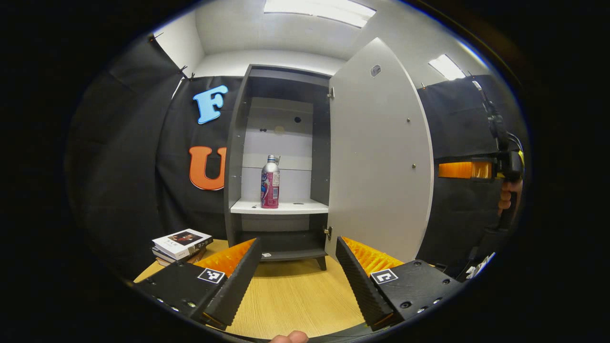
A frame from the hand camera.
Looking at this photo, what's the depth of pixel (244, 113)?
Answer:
The estimated depth of pixel (244, 113) from the camera is 55.5 cm.
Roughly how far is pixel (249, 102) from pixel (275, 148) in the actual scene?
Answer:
The distance separating pixel (249, 102) and pixel (275, 148) is roughly 29.5 cm.
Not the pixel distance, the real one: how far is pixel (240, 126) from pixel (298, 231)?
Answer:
From pixel (240, 126) to pixel (298, 231) it is 60.3 cm.
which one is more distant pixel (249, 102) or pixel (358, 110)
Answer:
Between pixel (358, 110) and pixel (249, 102), the one that lies farther from the camera is pixel (249, 102).
